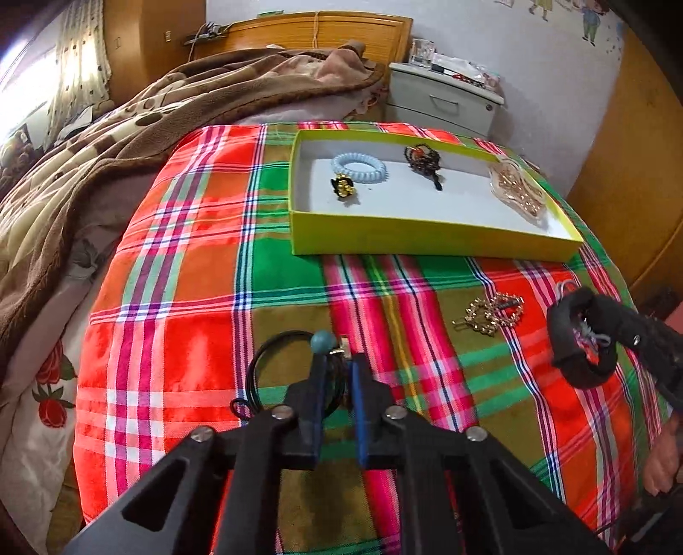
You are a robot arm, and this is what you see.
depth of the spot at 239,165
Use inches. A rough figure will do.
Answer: The camera is 9 inches from the spot at 239,165.
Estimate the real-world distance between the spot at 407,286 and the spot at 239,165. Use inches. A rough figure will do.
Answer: About 8 inches apart.
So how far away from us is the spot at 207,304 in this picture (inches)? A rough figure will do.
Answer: 5 inches from the camera.
